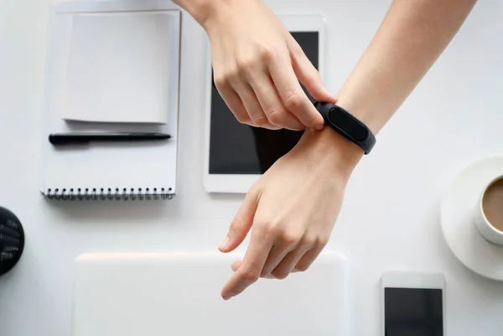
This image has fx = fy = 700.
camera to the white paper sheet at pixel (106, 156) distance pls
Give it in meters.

0.791 meters

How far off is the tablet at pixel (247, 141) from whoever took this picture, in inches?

30.7 inches

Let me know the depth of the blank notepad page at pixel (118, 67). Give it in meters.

0.790 meters

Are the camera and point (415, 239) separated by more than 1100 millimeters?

no

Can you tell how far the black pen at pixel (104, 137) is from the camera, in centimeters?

78.8 centimeters

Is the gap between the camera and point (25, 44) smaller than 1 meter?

yes

